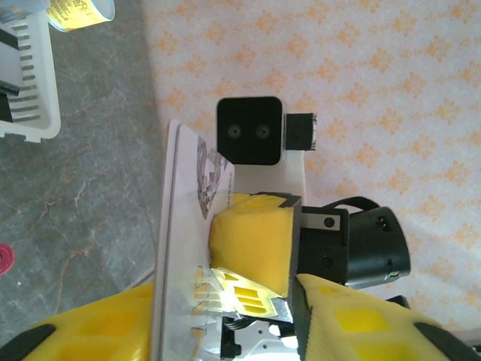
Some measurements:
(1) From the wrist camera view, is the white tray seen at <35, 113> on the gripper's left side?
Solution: Yep
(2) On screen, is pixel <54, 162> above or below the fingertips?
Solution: Above
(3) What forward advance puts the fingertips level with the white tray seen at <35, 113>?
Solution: 20.4 cm
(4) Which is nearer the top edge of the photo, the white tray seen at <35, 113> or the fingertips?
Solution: The white tray seen at <35, 113>
